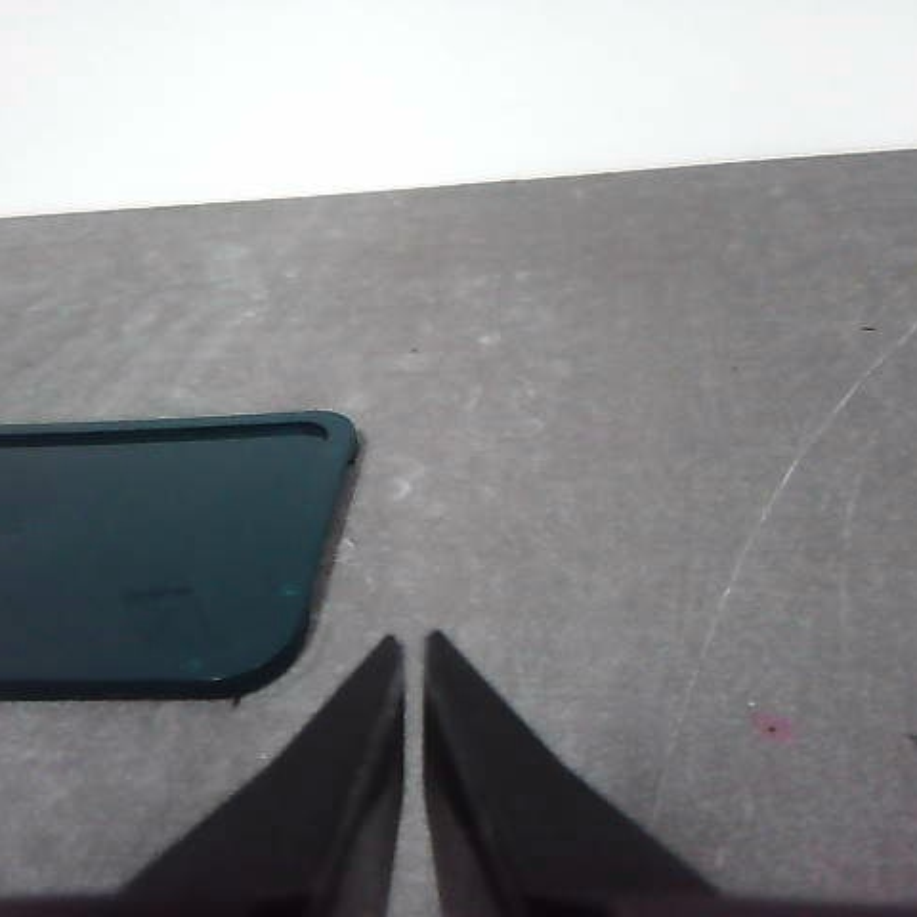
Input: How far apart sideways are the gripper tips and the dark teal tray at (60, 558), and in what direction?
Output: 13.5 cm to the left
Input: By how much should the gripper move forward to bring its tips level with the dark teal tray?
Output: 19.3 cm
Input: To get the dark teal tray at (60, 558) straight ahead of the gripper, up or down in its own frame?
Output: down
